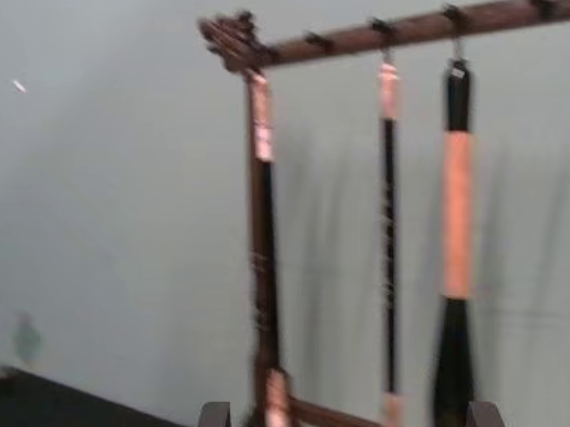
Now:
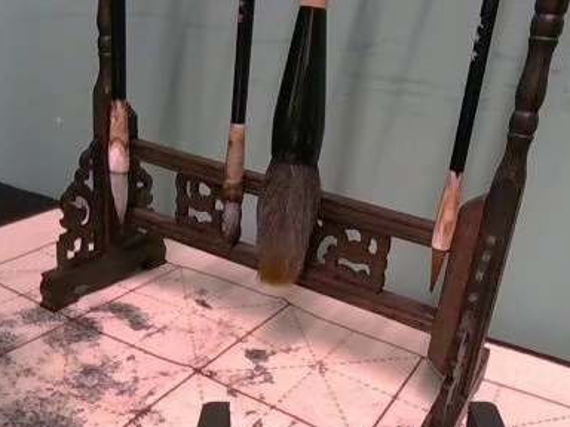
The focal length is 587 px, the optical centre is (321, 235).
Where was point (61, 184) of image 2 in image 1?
hidden
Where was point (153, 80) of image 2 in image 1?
[295, 323]
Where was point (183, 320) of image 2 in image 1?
out of view
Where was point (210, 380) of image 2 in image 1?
out of view
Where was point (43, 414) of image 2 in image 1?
out of view
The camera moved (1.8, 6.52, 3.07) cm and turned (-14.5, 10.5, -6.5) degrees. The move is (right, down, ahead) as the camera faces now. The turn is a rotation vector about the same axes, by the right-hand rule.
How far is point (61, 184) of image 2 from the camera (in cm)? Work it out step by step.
Match in image 1: hidden, so can't triangulate
Depth by eye ≈ 55.1 cm
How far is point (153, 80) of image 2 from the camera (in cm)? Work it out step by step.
Match in image 1: (295, 323)
Lens distortion: small
Corrected for the turn = (295, 323) rotated by (14.5, -10.5, 6.5) degrees = (184, 164)
Shift in y = 164 - 80 = 84 px
Pixels from centre = 164 - 235 = -71 px
Depth = (focal length × move down - pixels from centre × move ahead) / shift = (587 × 6.52 - (-71) × 3.07) / 84 = (3827.24 - (-217.97)) / 84 = 4045.21 / 84 = 48.2 cm
